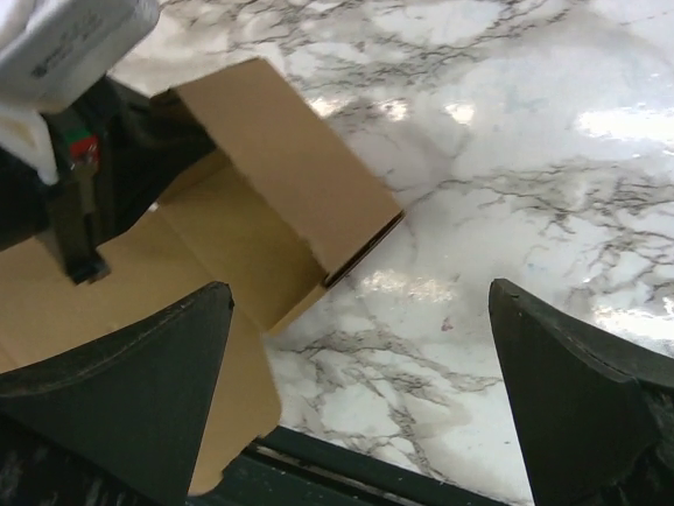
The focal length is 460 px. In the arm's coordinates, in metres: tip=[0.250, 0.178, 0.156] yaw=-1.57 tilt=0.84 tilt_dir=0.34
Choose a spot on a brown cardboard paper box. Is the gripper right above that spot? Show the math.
Brown cardboard paper box: pixel (231, 211)
Where the gripper would land: (449, 239)
Gap right in the image ≈ -0.134 m
Gap up in the image ≈ 0.019 m
Image right, in the arm's axes = (cos(yaw), sin(yaw)) = (cos(-1.57), sin(-1.57)) = (0.001, -1.000)
Image up, in the arm's axes = (-sin(yaw), cos(yaw)) = (1.000, 0.001)
Move = gap right * image right + gap up * image up = -0.134 * (0.001, -1.000) + 0.019 * (1.000, 0.001) = (0.019, 0.134) m
Target = tip + move = (0.250, 0.178) + (0.019, 0.134) = (0.269, 0.312) m
Length of the move = sqrt(0.019^2 + 0.134^2) = 0.135 m
Lined up (within 0.02 m)? 0.135 >= 0.02, so no
